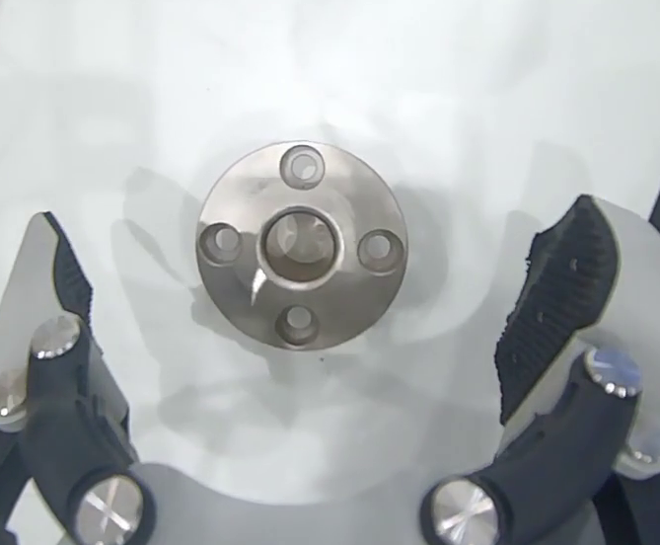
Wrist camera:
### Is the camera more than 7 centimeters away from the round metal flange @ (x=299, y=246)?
yes

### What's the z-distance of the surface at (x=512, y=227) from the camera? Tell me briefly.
The depth is 14.5 centimeters.

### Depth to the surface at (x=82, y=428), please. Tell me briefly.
Approximately 7.4 centimeters.

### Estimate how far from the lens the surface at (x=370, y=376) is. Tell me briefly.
Somewhere near 15.7 centimeters.

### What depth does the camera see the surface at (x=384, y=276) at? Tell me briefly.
I'd estimate 12.4 centimeters.

